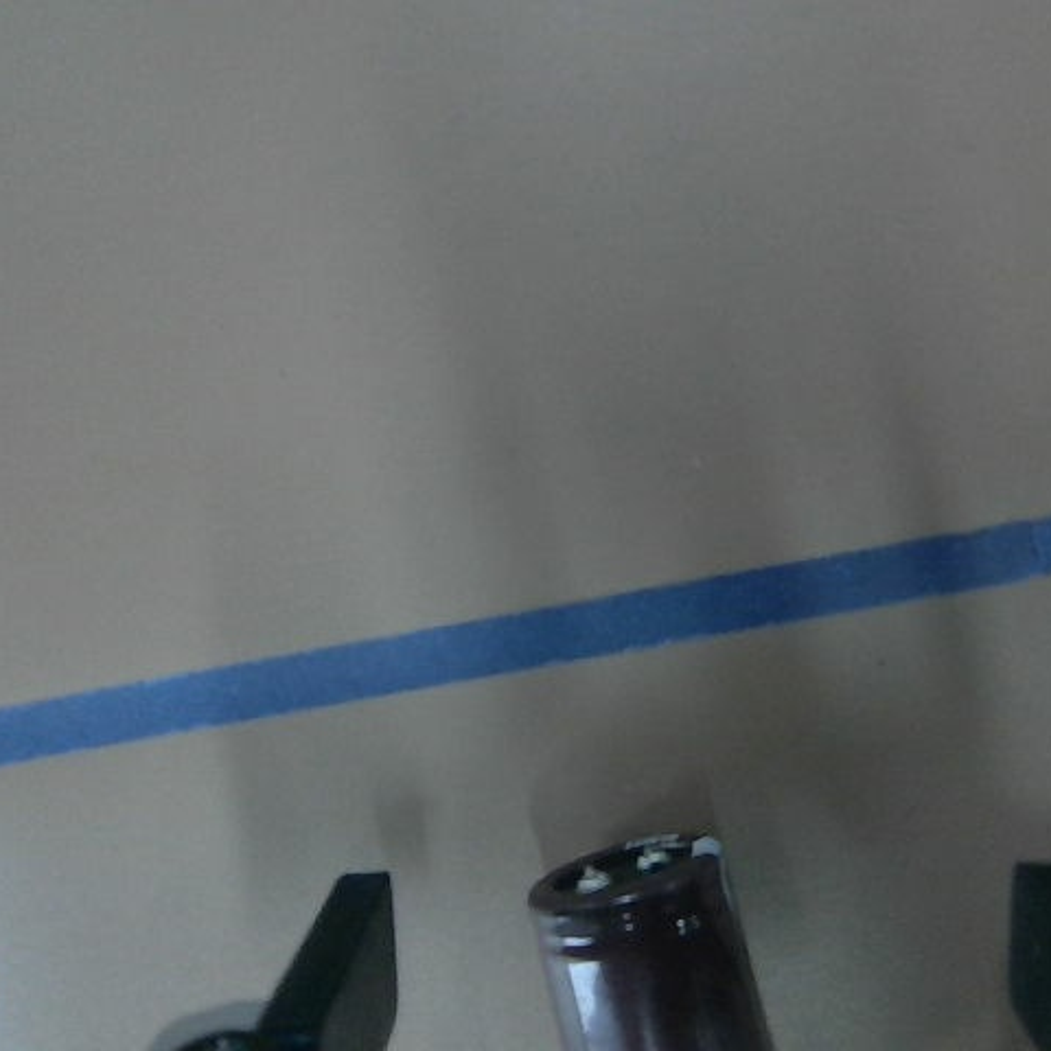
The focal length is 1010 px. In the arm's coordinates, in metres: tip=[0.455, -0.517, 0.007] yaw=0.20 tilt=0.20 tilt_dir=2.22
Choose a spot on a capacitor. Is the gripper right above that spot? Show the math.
Capacitor: pixel (644, 946)
Going straight down, the gripper lands at: (693, 892)
Gap right in the image ≈ -0.005 m
Gap up in the image ≈ -0.002 m
Image right, in the arm's axes = (cos(yaw), sin(yaw)) = (cos(0.20), sin(0.20)) = (0.980, 0.199)
Image up, in the arm's axes = (-sin(yaw), cos(yaw)) = (-0.199, 0.980)
Move = gap right × image right + gap up × image up = -0.005 × (0.980, 0.199) + (-0.002) × (-0.199, 0.980) = (-0.005, -0.003) m
Goal = tip + move = (0.455, -0.517) + (-0.005, -0.003) = (0.450, -0.520) m
Distance to move = √((-0.005)² + (-0.003)²) = 0.006 m
Lined up (within 0.02 m)? 0.006 < 0.02, so yes
